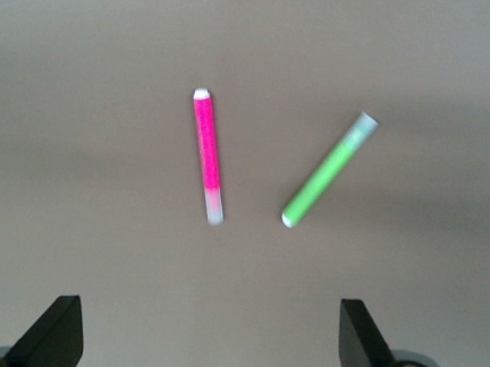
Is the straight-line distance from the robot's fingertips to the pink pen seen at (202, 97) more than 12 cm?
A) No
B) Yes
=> B)
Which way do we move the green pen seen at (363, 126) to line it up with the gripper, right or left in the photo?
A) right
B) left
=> B)
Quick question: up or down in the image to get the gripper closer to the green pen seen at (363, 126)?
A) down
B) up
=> B)
